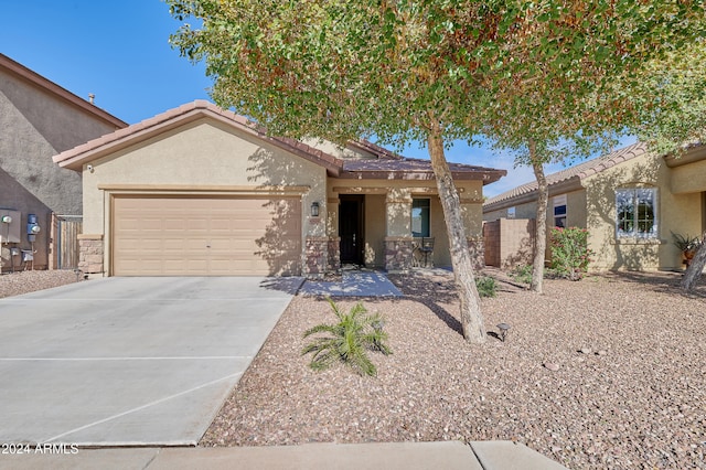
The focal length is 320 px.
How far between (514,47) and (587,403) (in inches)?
165

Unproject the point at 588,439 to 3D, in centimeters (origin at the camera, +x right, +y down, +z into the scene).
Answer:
(181, 158, 246)

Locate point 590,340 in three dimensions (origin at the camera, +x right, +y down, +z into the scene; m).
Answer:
(3.37, 1.49, 4.52)

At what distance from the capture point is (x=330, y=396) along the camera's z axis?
3041 millimetres

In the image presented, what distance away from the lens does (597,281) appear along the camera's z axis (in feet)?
30.9

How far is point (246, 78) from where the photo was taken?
16.7 feet

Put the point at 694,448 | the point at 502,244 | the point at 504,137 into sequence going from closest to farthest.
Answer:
the point at 694,448 → the point at 504,137 → the point at 502,244

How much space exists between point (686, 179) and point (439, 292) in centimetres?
1069

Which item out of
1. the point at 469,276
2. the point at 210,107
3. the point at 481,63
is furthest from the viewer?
the point at 210,107

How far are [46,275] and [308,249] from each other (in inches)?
354

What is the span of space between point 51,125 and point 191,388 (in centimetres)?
1527

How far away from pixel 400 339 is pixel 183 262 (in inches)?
309

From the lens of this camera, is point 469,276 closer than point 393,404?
No

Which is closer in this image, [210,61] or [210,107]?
[210,61]

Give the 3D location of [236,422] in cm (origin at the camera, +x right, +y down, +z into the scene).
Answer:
(-98, 157, 267)

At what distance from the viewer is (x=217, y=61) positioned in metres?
4.74

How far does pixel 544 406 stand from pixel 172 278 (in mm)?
9642

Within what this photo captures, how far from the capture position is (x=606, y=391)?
10.3ft

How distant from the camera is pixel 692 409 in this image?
9.27 feet

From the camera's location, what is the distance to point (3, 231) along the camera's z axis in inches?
427

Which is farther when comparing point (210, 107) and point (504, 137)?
point (210, 107)

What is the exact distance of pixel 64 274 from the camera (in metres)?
10.9

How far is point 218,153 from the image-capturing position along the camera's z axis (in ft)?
31.7
